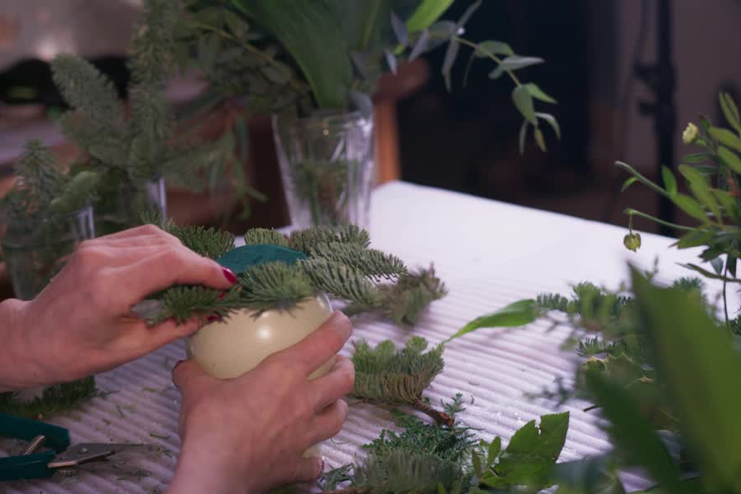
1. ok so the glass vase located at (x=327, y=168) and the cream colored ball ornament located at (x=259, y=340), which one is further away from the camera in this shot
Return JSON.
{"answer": "glass vase"}
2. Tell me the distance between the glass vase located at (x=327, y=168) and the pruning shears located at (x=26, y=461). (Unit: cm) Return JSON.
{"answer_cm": 56.5}
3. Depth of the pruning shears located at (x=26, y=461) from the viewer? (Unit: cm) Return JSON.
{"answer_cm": 94.5}
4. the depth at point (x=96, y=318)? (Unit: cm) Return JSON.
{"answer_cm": 88.4}
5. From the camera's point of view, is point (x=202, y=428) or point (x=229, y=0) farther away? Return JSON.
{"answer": "point (x=229, y=0)"}
